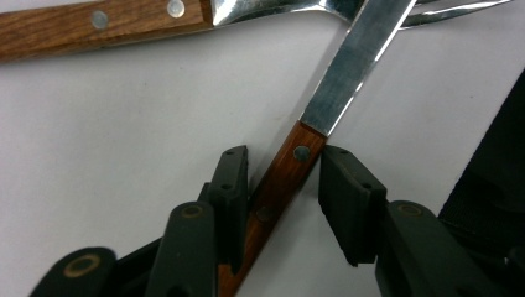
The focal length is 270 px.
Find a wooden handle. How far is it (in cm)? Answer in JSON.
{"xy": [289, 170], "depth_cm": 10.6}
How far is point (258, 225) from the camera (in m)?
0.097
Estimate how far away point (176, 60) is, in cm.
10.3
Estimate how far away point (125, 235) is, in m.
0.118
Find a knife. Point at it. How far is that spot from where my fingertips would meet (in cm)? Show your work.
Where the fingertips would meet: at (285, 166), depth ≈ 11.4 cm
Knife: at (381, 15), depth ≈ 9.6 cm
Forward = object depth - fingertip depth = 9.6 - 11.4 = -1.8 cm
Right of the fingertips ≈ 3.3 cm
Down from the fingertips ≈ -5.5 cm
Straight-line distance = √(forward² + right² + down²) = √((-1.8)² + 3.3² + (-5.5)²) = 6.7 cm
